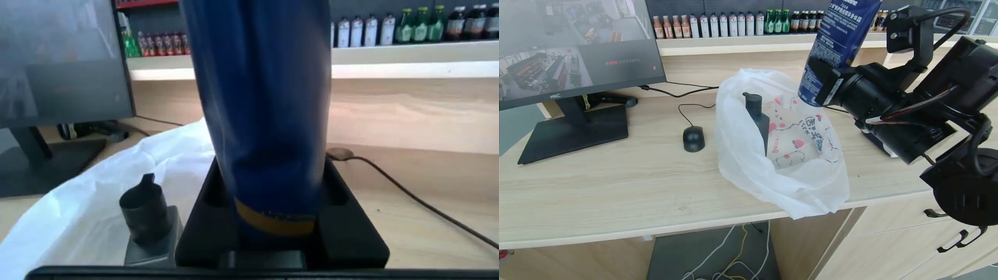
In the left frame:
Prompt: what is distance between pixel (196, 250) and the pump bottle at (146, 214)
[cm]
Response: 13.1 cm.

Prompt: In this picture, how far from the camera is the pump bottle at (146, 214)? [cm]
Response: 18.0 cm.

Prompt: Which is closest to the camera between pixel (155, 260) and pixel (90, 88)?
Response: Pixel (155, 260).

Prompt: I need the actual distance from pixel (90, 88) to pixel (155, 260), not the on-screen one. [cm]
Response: 35.7 cm.

